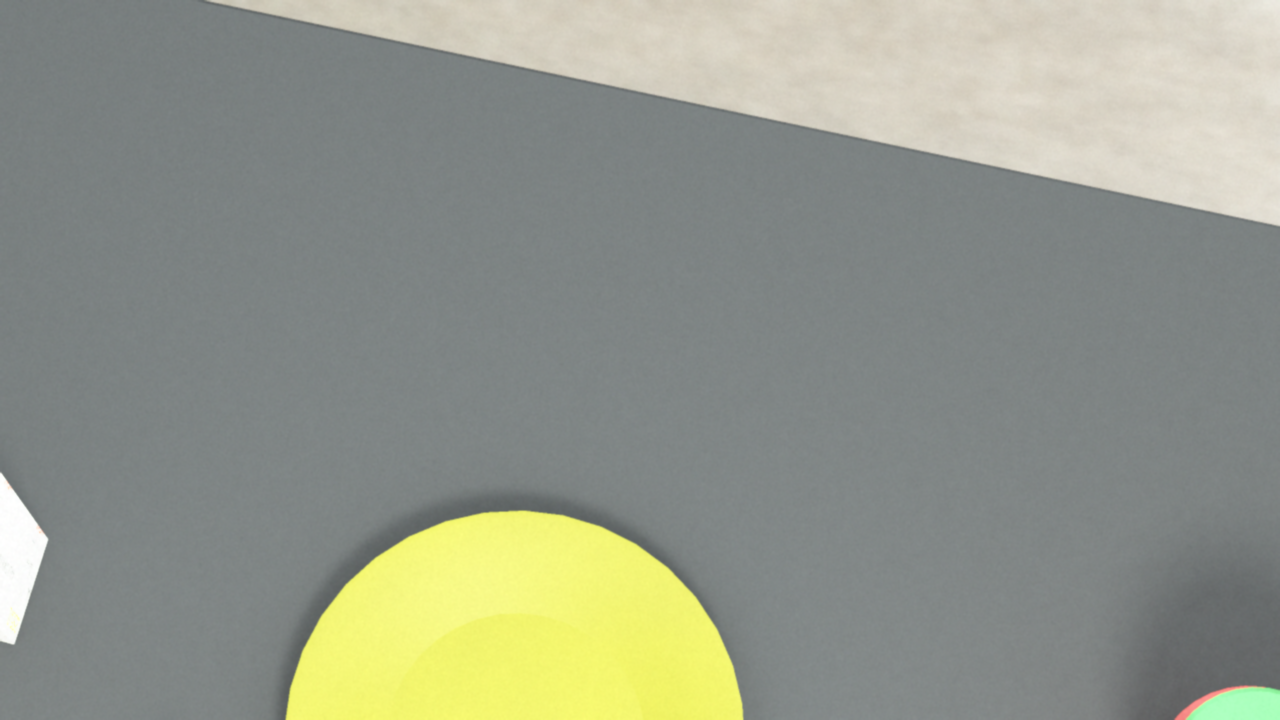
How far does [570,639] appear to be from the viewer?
175.4 centimetres

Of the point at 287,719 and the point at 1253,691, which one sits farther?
the point at 287,719

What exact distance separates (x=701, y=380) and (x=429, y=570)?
6.00 inches

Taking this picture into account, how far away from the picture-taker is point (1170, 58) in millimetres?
2263

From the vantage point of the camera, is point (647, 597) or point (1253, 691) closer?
point (1253, 691)

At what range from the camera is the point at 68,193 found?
1.806 m

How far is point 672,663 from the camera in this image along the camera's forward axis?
1.743 m

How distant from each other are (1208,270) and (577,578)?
323 mm

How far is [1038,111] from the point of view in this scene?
2.405m

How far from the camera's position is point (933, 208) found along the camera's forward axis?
180.7 centimetres

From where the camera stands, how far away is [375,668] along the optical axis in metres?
1.745

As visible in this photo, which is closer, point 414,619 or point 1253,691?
point 1253,691

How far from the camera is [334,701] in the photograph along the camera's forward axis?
1.737 metres

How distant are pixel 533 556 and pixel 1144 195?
2.868ft

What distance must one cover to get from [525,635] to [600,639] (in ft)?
0.110

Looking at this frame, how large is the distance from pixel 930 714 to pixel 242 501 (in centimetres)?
32.3

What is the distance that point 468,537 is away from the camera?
68.93 inches

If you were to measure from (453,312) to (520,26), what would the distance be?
2.283ft

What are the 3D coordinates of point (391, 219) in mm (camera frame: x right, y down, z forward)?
(-114, -64, 1804)

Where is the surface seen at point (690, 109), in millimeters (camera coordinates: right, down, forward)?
(23, -116, 1818)

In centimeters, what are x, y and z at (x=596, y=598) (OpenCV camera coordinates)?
(-1.9, 10.6, 175.2)
